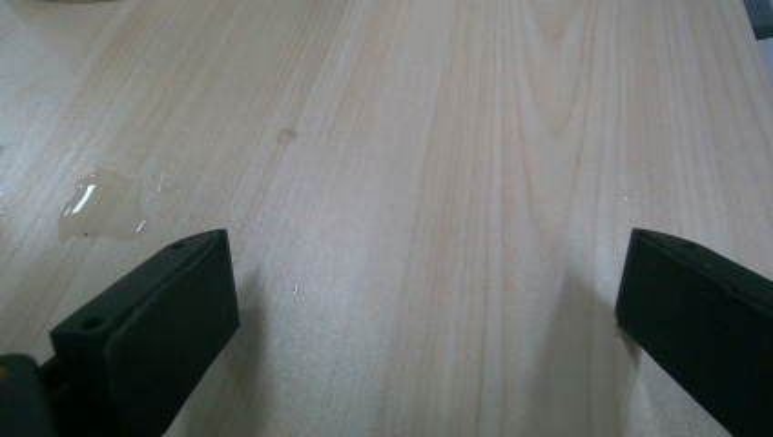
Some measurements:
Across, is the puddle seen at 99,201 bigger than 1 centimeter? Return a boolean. true
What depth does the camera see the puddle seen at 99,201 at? 11.0 centimeters.
